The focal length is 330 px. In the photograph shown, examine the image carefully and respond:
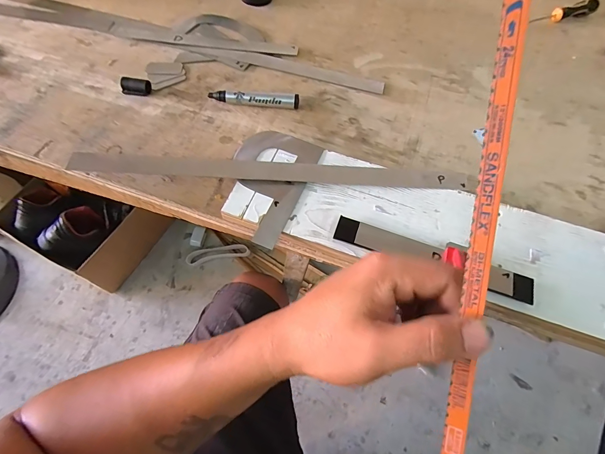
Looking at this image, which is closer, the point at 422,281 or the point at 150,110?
the point at 422,281

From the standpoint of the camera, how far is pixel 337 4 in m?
0.562

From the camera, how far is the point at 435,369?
974 mm

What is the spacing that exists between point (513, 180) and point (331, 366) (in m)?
0.351

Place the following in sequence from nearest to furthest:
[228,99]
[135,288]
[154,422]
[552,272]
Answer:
[154,422]
[552,272]
[228,99]
[135,288]

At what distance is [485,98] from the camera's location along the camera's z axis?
1.553 feet

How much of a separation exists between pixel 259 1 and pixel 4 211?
0.925 m

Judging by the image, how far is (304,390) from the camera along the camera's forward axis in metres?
0.958

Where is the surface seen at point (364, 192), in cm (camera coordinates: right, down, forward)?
(6.9, -3.8, 36.9)

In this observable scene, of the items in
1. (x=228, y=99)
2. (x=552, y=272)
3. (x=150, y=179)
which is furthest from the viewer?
(x=228, y=99)

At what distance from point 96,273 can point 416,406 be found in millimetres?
991

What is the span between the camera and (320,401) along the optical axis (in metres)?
0.945

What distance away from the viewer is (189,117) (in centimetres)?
42.7

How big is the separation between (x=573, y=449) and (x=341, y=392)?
2.088 feet

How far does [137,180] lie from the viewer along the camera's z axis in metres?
0.381

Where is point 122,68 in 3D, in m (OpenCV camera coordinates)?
(-0.248, -0.218, 0.460)

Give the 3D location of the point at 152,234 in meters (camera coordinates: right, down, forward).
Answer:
(-0.488, 0.024, 1.087)

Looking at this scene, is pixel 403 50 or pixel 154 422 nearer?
pixel 154 422

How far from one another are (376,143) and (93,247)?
863 mm

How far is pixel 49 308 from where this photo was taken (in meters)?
1.059

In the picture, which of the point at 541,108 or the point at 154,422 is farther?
the point at 541,108

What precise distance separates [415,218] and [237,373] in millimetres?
238

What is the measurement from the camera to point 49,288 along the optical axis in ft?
3.515
